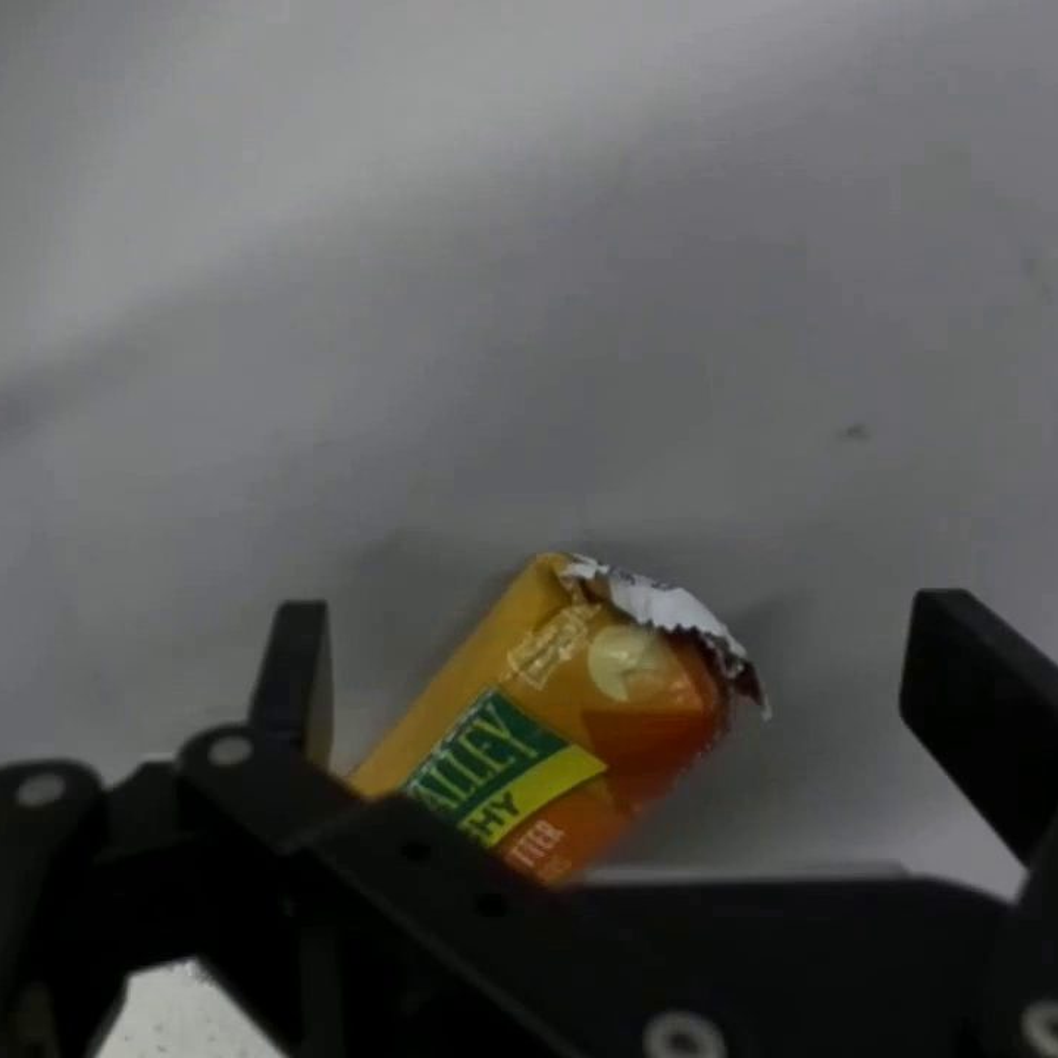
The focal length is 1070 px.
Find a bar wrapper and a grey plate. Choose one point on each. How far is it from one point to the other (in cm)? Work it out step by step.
Bar wrapper: pixel (600, 678), depth ≈ 17.4 cm
Grey plate: pixel (808, 303), depth ≈ 17.3 cm
Difference across the image ≈ 6.9 cm
Depth difference = 17.4 − 17.3 = 0.1 cm
Straight-line distance = √(difference across the image² + depth difference²) = √(6.9² + 0.1²) = 6.9 cm
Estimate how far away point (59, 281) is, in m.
0.18
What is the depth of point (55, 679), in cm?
20.8
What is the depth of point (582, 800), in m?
0.18
